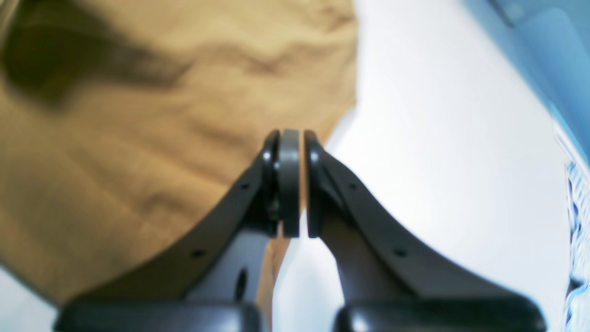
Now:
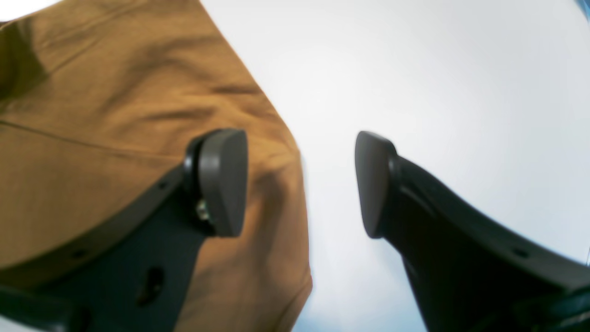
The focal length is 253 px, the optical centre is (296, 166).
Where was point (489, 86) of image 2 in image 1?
[466, 143]
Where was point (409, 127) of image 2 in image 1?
[410, 151]
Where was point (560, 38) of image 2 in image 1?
[513, 128]
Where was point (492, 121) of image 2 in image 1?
[470, 170]
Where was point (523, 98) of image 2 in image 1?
[491, 161]
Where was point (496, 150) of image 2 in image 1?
[474, 194]
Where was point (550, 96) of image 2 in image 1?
[511, 167]
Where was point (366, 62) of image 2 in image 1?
[382, 97]
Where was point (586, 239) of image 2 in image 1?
[558, 305]
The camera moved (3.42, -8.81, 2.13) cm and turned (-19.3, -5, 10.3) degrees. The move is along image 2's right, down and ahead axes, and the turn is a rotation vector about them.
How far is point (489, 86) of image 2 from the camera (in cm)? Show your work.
In image 1: (466, 143)
Lens distortion: small
With the camera's turn undone = (466, 143) rotated by (19.3, 5, -10.3) degrees = (507, 6)
Disparity in y = 6 - 86 = -80 px
Pixels from centre = 6 - 166 = -160 px
Depth = (focal length * move down - pixels from centre * move ahead) / disparity = (253 * (-8.81) - (-160) * 2.13) / (-80) = (-2228.93 - (-340.8)) / (-80) = -1888.13 / (-80) = 23.6 cm
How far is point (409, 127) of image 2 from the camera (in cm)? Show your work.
In image 1: (410, 151)
Lens distortion: small
With the camera's turn undone = (410, 151) rotated by (19.3, 5, -10.3) degrees = (437, 31)
Disparity in y = 31 - 127 = -96 px
Pixels from centre = 31 - 166 = -135 px
Depth = (focal length * move down - pixels from centre * move ahead) / disparity = (253 * (-8.81) - (-135) * 2.13) / (-96) = (-2228.93 - (-287.55)) / (-96) = -1941.38 / (-96) = 20.2 cm
